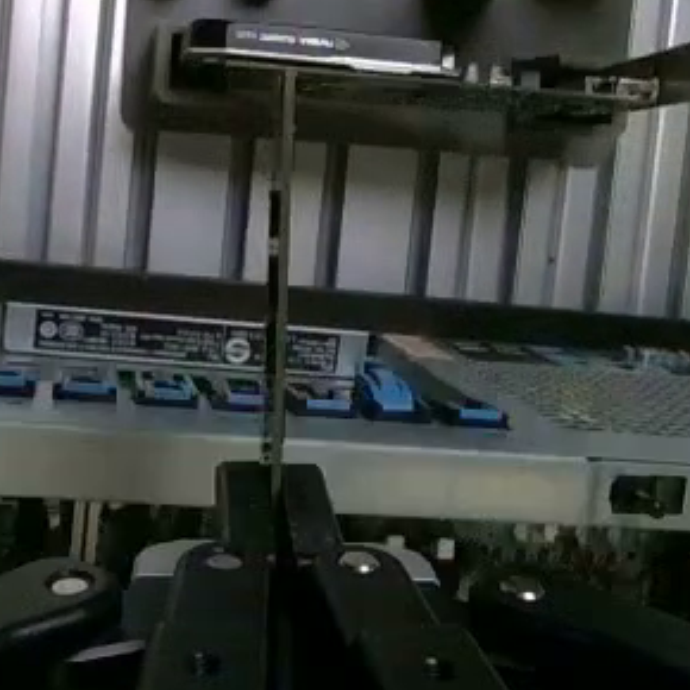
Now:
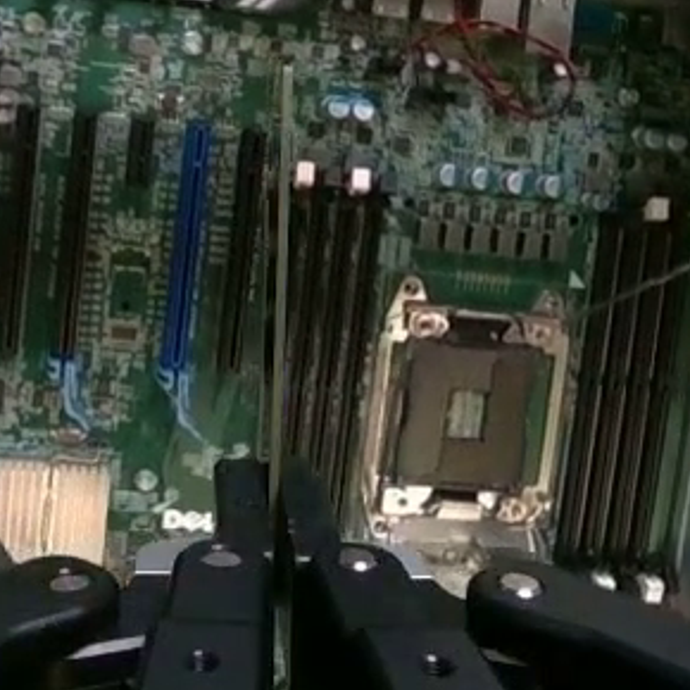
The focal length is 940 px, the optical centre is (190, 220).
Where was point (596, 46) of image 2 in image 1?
hidden
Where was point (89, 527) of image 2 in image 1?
out of view
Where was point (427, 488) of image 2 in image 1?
out of view
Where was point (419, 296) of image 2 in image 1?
hidden
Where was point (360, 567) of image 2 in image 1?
on the gripper
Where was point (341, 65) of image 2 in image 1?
hidden
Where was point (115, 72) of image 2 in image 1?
hidden
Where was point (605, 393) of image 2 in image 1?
out of view
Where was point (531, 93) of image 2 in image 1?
hidden
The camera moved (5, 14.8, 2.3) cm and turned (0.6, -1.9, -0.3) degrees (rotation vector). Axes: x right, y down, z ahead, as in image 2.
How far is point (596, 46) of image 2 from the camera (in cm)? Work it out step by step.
Match in image 1: hidden, so can't triangulate
Depth by eye: about 36.3 cm
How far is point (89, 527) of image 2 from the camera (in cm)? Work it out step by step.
Match in image 1: out of view, so can't triangulate
Depth by eye: about 34.9 cm
